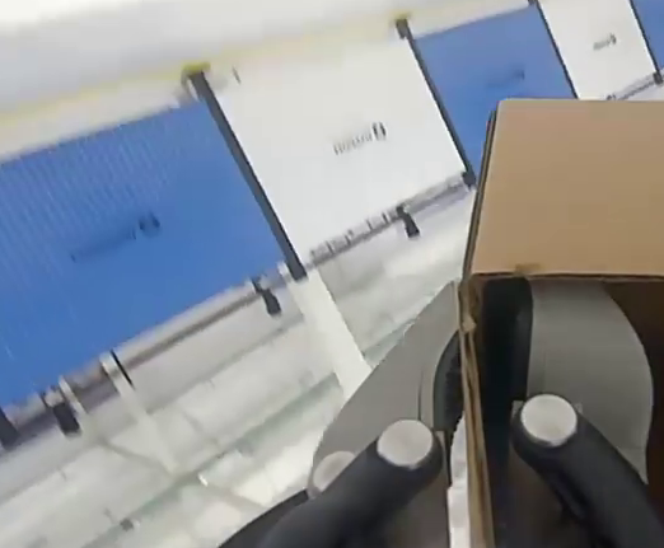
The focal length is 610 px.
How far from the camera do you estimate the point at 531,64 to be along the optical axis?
4590 millimetres

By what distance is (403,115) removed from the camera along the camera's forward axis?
411.2 centimetres

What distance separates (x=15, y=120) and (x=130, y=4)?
9.312 feet

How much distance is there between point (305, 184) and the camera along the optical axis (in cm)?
368.1

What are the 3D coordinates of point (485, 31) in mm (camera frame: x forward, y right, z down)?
(4512, 1177, -1857)

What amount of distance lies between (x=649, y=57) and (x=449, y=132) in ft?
7.276

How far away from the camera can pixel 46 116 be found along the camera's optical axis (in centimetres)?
311.8

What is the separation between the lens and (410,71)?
13.861 feet

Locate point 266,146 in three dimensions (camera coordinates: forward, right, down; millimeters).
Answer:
(3647, -340, -739)

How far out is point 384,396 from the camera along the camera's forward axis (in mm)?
102

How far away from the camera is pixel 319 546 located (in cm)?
7.5

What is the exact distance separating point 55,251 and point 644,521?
321.5 cm

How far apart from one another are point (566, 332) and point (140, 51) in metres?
3.120

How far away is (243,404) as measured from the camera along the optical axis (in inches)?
205.71

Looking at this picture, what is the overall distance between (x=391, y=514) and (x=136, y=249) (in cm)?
322.1

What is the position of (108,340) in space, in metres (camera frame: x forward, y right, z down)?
(3.036, -0.993, 0.296)

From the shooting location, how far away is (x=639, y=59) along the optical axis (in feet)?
16.120
